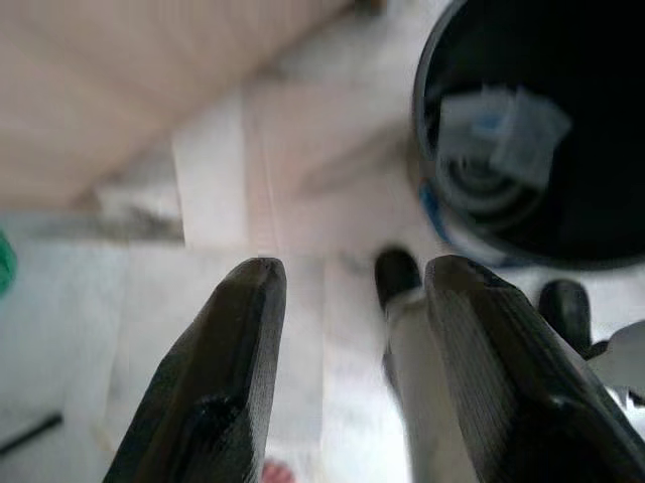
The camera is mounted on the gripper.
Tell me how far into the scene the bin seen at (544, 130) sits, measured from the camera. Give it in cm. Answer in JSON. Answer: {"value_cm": 56.4}
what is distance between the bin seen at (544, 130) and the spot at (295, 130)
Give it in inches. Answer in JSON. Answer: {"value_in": 14.4}
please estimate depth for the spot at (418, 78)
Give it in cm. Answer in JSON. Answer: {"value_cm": 36.1}
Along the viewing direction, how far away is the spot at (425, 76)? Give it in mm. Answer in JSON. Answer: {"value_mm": 358}
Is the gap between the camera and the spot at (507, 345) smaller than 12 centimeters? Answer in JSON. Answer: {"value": true}
